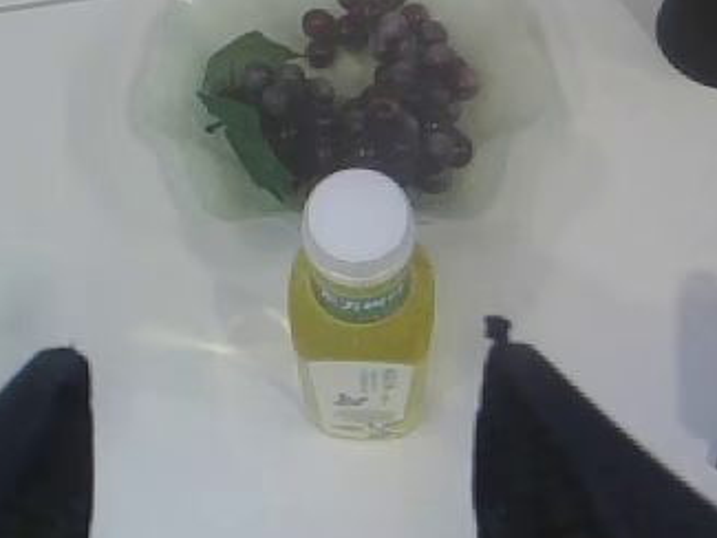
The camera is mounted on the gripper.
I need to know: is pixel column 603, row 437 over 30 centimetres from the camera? Nope
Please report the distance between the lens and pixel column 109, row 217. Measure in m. Its depth is about 0.620 metres.
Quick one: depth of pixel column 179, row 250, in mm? I'd say 611 millimetres.
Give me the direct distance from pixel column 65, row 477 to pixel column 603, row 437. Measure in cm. Estimated: 5.0 centimetres.
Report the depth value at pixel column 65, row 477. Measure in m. About 0.105 metres.
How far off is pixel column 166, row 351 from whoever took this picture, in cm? Pixel column 166, row 351 sits about 58.8 centimetres away.
